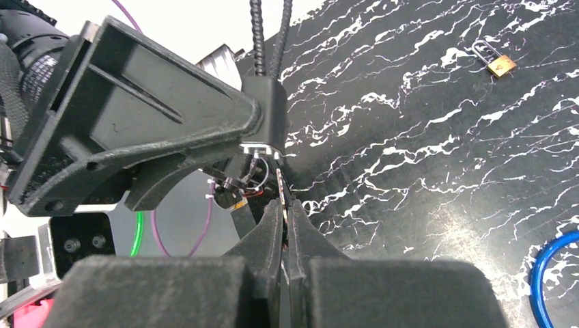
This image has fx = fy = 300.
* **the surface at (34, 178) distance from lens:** 13.5 cm.
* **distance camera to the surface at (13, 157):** 14.2 cm.
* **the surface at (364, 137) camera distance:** 51.8 cm.
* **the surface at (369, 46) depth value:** 55.8 cm.
